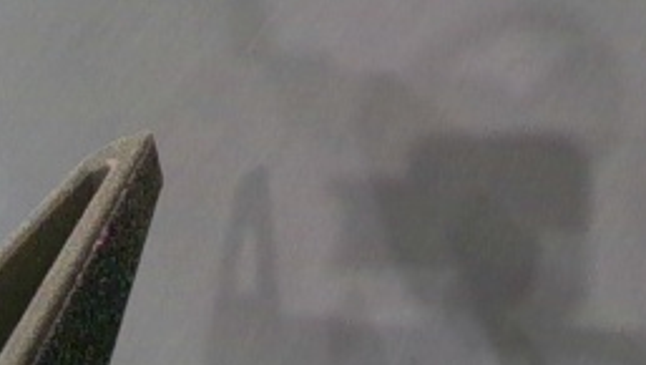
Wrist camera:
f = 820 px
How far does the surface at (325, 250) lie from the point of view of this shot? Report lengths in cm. ~20 cm.
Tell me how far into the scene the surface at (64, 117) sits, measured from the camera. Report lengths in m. ~0.20 m.
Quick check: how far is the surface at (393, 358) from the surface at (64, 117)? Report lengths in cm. ~10 cm.
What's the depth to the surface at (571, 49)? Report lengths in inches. ~7 in.
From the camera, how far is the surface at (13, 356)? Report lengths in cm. ~9 cm.
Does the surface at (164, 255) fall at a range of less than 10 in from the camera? Yes.
